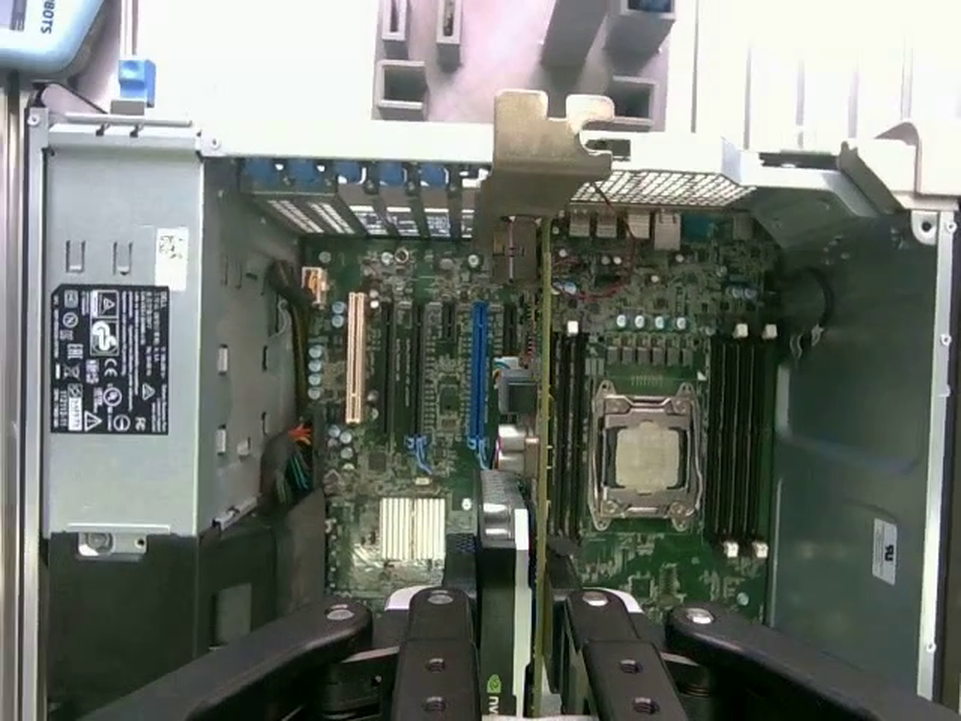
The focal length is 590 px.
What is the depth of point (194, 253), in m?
0.251
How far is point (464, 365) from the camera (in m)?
0.400
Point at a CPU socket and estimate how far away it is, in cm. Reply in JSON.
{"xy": [646, 439], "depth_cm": 39.8}
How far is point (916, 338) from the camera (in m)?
0.271
